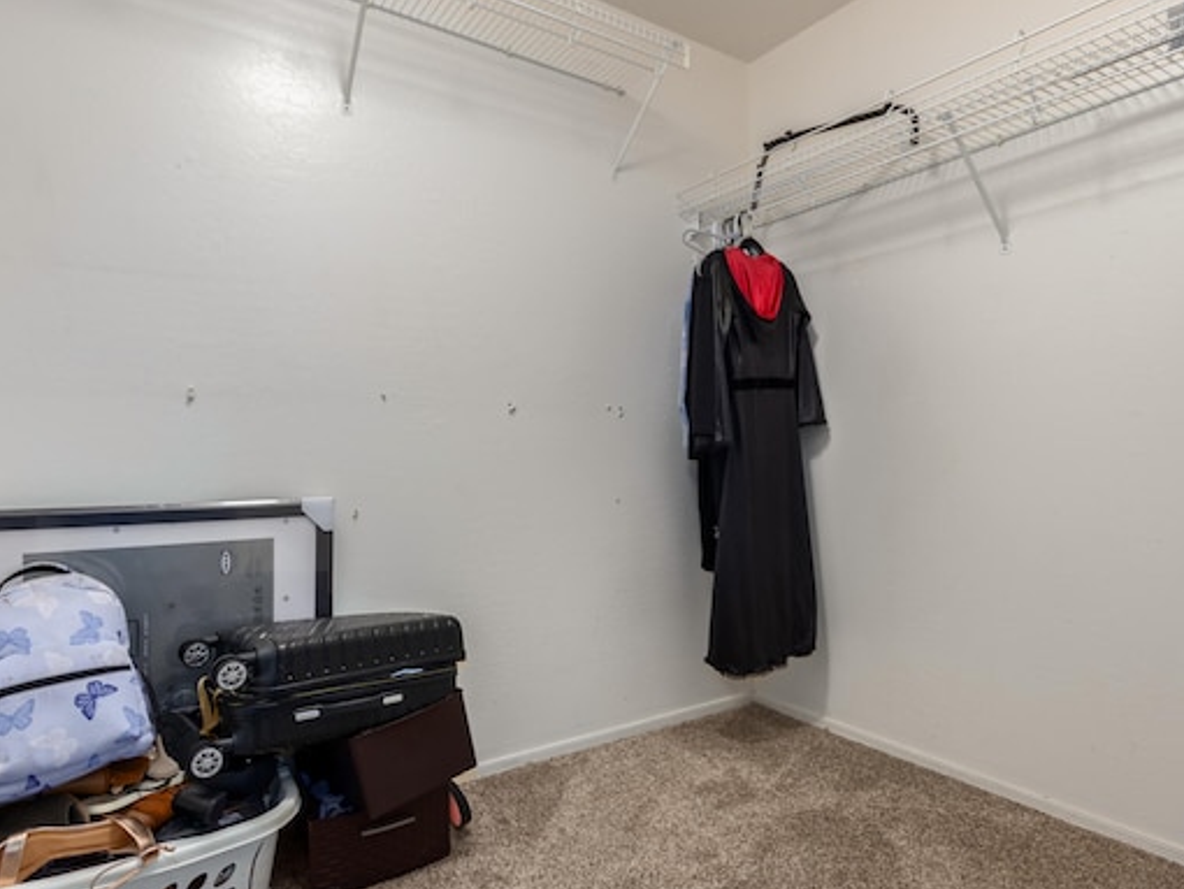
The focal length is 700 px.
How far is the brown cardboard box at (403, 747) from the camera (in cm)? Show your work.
Edge pixels: (352, 784), (470, 730)
Actual span ≈ 28.3 cm
Apparent span = sqrt((470 - 352)^2 + (784 - 730)^2) = 130 px
Distance from the camera = focal length * actual span / apparent span = 700 * 28.3 / 130 = 152.4 cm
